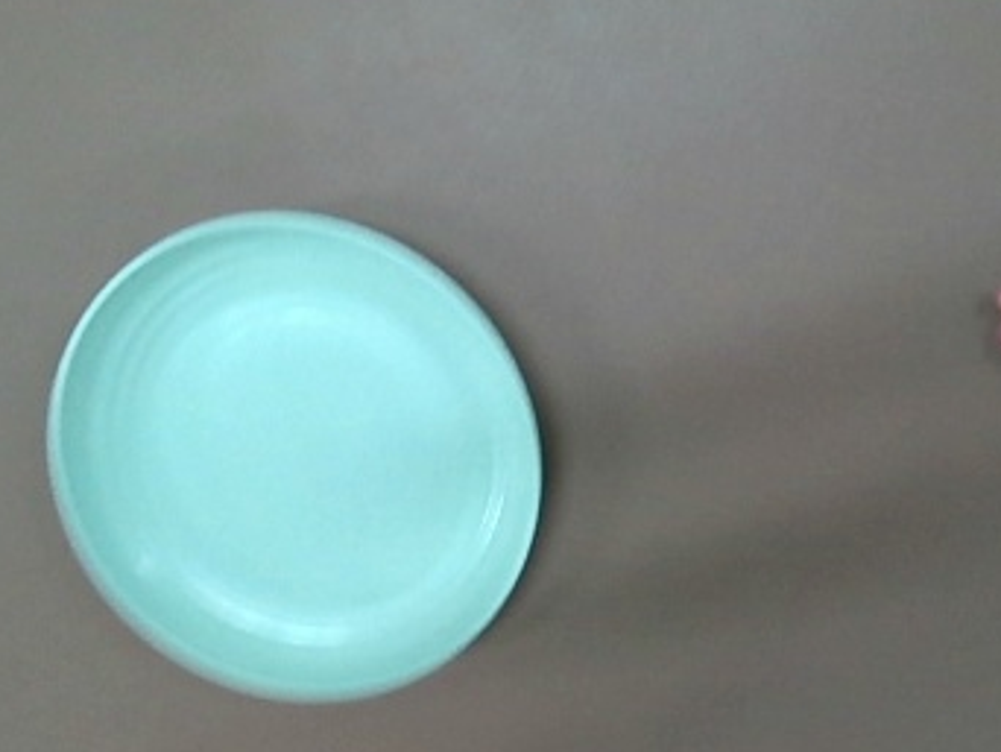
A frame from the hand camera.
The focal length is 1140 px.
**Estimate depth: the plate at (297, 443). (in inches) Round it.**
Approximately 18in.

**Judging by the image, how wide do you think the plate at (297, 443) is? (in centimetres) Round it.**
About 20cm, judging by the image.

